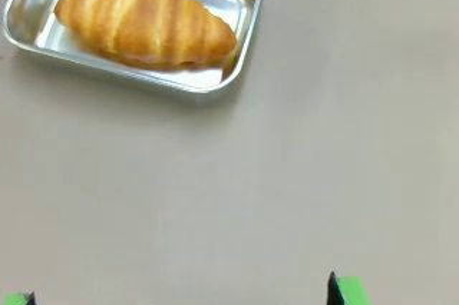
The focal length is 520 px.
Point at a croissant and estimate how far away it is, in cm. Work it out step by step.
Pixel: (138, 20)
Edge pixels: (62, 21), (224, 21)
Apparent size = 224 − 62 = 162 px
Physical size ≈ 12.9 cm
Depth = focal length × physical size / apparent size = 520 × 12.9 / 162 = 41.4 cm
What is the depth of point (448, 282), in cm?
36.3
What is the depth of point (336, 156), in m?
0.393
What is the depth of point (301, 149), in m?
0.396
